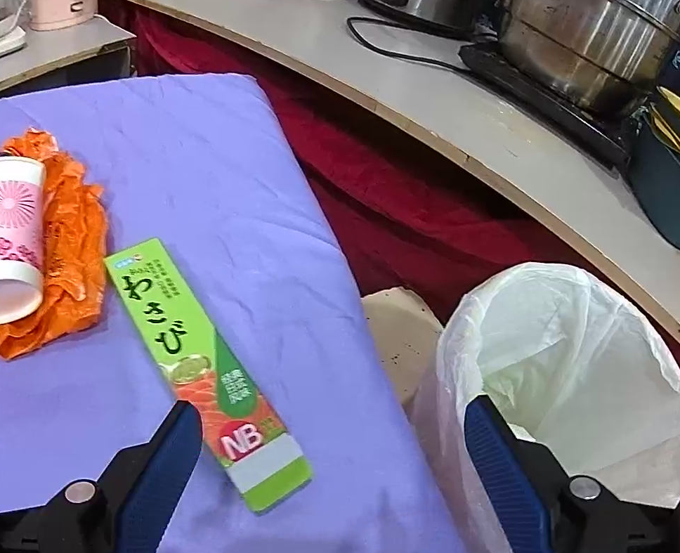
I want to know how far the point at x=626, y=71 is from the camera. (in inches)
about 17.3 in
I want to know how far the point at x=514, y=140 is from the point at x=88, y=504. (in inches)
about 20.1 in
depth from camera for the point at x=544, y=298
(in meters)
about 0.356 m
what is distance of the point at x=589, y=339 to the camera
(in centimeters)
about 36.8 cm
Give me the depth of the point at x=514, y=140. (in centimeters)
about 46.0 cm
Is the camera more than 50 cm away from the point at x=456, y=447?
no
